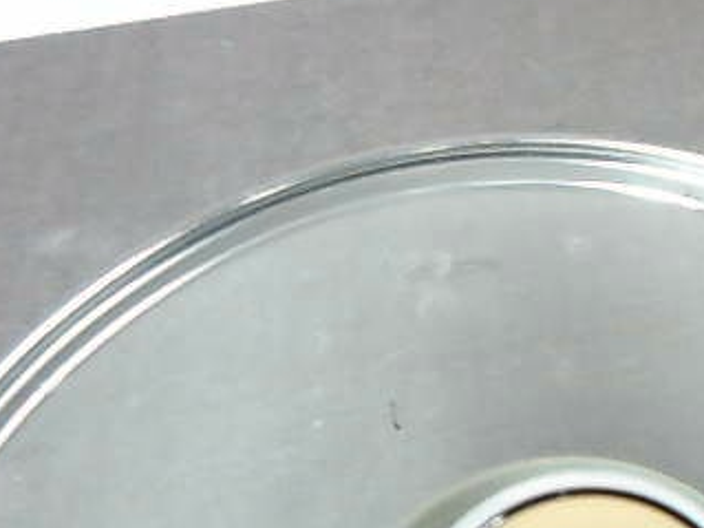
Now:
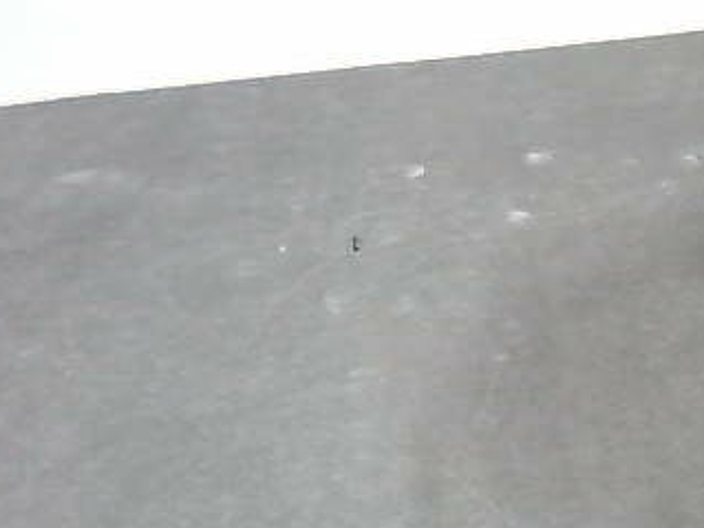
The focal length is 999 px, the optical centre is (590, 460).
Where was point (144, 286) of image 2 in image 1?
[186, 488]
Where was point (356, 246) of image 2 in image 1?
[398, 422]
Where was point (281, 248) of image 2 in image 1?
[317, 419]
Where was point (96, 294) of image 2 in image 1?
[139, 501]
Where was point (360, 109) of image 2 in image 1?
[361, 102]
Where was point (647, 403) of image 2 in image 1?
out of view
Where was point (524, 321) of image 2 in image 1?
out of view
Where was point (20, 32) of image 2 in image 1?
out of view
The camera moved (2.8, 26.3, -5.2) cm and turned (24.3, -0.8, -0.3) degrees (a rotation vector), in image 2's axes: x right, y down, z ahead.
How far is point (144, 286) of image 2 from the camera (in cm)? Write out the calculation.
Match in image 1: (186, 488)
Lens distortion: small
With the camera's turn undone = (186, 488) rotated by (-24.3, 0.8, 0.3) degrees = (157, 941)
Disparity in y = 941 - 286 = 655 px
Pixels from centre = 941 - 460 = 481 px
Depth = (focal length · move down - pixels from centre · move ahead) / disparity = (999 · 26.3 - 481 · (-5.2)) / 655 = (26273.7 - (-2501.2)) / 655 = 28774.9 / 655 = 43.9 cm
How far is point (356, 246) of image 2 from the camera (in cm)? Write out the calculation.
Match in image 1: (398, 422)
Lens distortion: small
With the camera's turn undone = (398, 422) rotated by (-24.3, 0.8, 0.3) degrees = (397, 864)
Disparity in y = 864 - 246 = 618 px
Pixels from centre = 864 - 460 = 404 px
Depth = (focal length · move down - pixels from centre · move ahead) / disparity = (999 · 26.3 - 404 · (-5.2)) / 618 = (26273.7 - (-2100.8)) / 618 = 28374.5 / 618 = 45.9 cm
